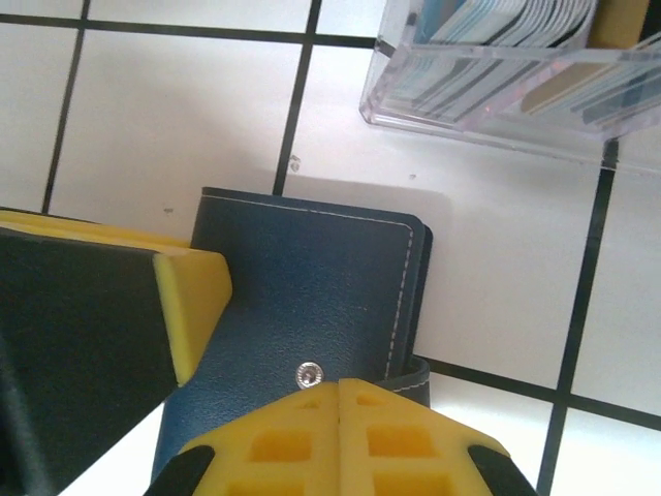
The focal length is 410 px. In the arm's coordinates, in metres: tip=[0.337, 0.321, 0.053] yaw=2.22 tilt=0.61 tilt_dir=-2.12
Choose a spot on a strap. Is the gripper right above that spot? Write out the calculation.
Strap: at (411, 384)
Going straight down, the gripper lands at: (361, 379)
Offset right in the picture ≈ 0.015 m
Offset up in the picture ≈ 0.000 m
Picture right, in the arm's axes = (cos(yaw), sin(yaw)) = (cos(2.22), sin(2.22)) = (-0.605, 0.797)
Picture up, in the arm's axes = (-sin(yaw), cos(yaw)) = (-0.797, -0.605)
Move = offset right * picture right + offset up * picture up = 0.015 * (-0.605, 0.797) + 0.000 * (-0.797, -0.605) = (-0.009, 0.012) m
Target = tip + move = (0.337, 0.321) + (-0.009, 0.012) = (0.328, 0.333) m
Distance to move = sqrt((-0.009)^2 + 0.012^2) = 0.015 m
Lined up (within 0.02 m)? 0.015 < 0.02, so yes
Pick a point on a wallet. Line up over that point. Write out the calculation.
Wallet: at (328, 276)
Going straight down, the gripper lands at: (361, 379)
Offset right in the picture ≈ -0.008 m
Offset up in the picture ≈ 0.030 m
Picture right, in the arm's axes = (cos(yaw), sin(yaw)) = (cos(2.22), sin(2.22)) = (-0.605, 0.797)
Picture up, in the arm's axes = (-sin(yaw), cos(yaw)) = (-0.797, -0.605)
Move = offset right * picture right + offset up * picture up = -0.008 * (-0.605, 0.797) + 0.030 * (-0.797, -0.605) = (-0.019, -0.025) m
Target = tip + move = (0.337, 0.321) + (-0.019, -0.025) = (0.318, 0.296) m
Distance to move = sqrt((-0.019)^2 + (-0.025)^2) = 0.031 m
Lined up already (within 0.02 m)? 0.031 >= 0.02, so no
